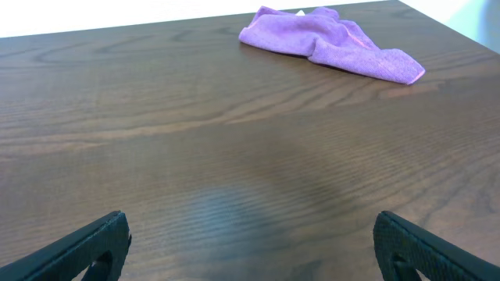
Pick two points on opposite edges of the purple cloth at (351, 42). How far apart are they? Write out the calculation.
Physical span ≈ 26.7 cm
Endpoints: (254, 18), (411, 58)
Span in the image = √((411 - 254)² + (58 - 18)²) = 162 px
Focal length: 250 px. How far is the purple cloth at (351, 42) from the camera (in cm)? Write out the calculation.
Distance from the camera = focal length × physical span / span in the image = 250 × 26.7 / 162 = 41.2 cm
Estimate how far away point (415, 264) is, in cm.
6.8
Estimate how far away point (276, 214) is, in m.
0.237
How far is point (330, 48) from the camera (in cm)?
39.2
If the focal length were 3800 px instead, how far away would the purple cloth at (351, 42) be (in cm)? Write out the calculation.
Distance from the camera = focal length × physical span / span in the image = 3800 × 26.7 / 162 = 626.3 cm
